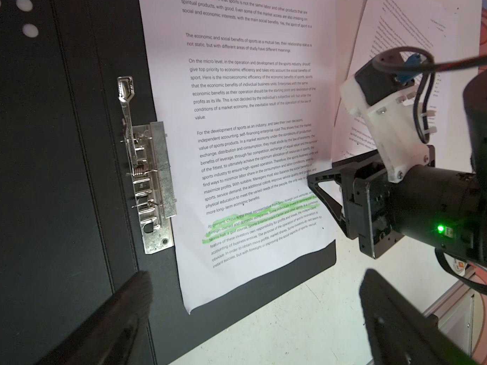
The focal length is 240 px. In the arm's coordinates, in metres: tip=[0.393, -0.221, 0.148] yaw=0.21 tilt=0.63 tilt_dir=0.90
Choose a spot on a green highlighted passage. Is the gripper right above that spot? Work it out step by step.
Green highlighted passage: at (229, 224)
Going straight down, the gripper lands at: (174, 204)
Offset right in the picture ≈ 0.053 m
Offset up in the picture ≈ -0.027 m
Picture right, in the arm's axes = (cos(yaw), sin(yaw)) = (cos(0.21), sin(0.21)) = (0.978, 0.208)
Picture up, in the arm's axes = (-sin(yaw), cos(yaw)) = (-0.208, 0.978)
Move = offset right · picture right + offset up · picture up = 0.053 · (0.978, 0.208) + (-0.027) · (-0.208, 0.978) = (0.057, -0.015) m
New position = tip + move = (0.393, -0.221) + (0.057, -0.015) = (0.450, -0.236) m
Length of the move = √(0.057² + (-0.015)²) = 0.059 m
Lined up (within 0.02 m)? 0.059 ≥ 0.02, so no
